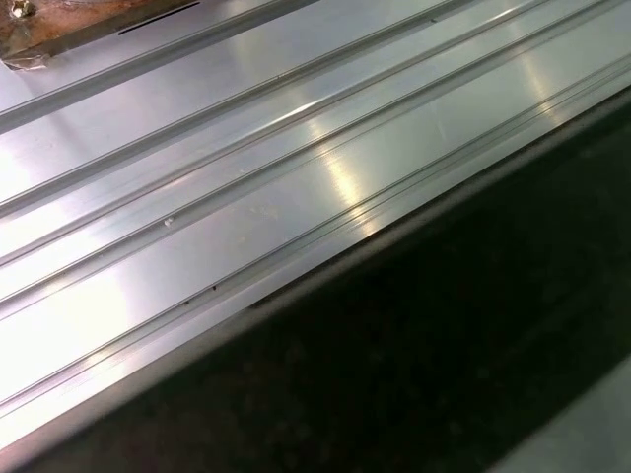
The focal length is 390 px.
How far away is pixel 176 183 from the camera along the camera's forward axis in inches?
7.26

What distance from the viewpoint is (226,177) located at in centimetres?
18.8

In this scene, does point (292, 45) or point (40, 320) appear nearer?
point (40, 320)

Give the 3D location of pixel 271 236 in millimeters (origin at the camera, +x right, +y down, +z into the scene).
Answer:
(-21, -2, 188)

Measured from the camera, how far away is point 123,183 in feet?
0.593

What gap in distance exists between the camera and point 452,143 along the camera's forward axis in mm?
210

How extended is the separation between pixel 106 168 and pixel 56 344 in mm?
81

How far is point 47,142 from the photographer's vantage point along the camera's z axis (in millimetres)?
179

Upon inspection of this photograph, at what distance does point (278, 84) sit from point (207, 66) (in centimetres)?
3.6

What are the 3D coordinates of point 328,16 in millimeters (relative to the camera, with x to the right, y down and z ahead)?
(8, -120, 207)

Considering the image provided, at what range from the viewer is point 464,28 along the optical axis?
222 mm

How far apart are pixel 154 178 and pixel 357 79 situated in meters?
0.115

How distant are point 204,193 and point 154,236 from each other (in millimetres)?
30

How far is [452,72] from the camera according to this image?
217mm

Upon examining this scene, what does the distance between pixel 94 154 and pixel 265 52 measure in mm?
98

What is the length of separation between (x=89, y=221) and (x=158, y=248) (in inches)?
1.30

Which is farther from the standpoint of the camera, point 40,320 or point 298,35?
point 298,35

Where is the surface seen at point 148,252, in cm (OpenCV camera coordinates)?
(-7.6, 0.5, 17.9)

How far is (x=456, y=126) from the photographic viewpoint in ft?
0.694

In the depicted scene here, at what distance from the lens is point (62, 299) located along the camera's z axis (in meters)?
0.172

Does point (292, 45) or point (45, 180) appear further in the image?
point (292, 45)
